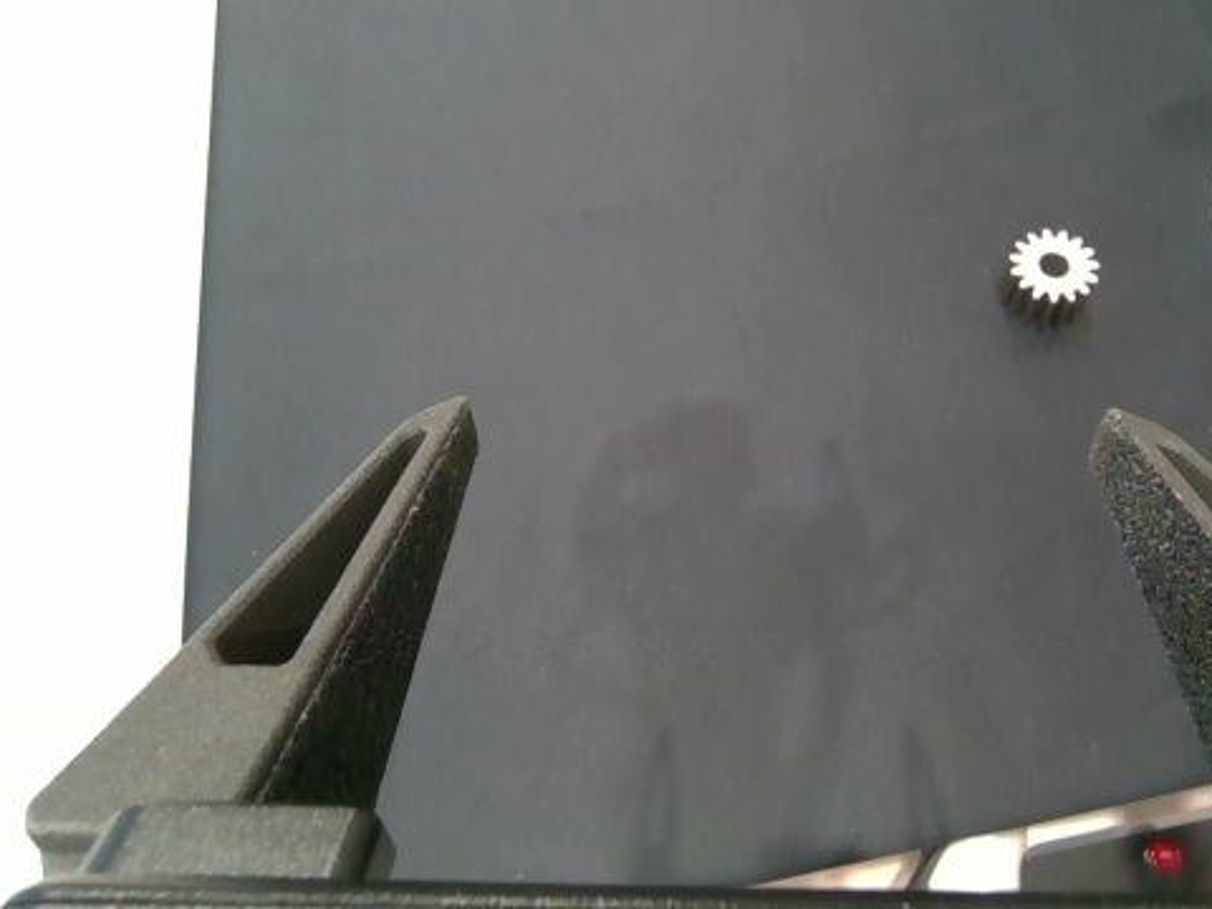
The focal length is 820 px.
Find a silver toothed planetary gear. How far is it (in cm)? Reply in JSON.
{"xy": [1051, 279], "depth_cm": 39.8}
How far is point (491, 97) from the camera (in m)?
0.50
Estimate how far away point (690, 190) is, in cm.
46.7
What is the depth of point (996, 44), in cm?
49.2
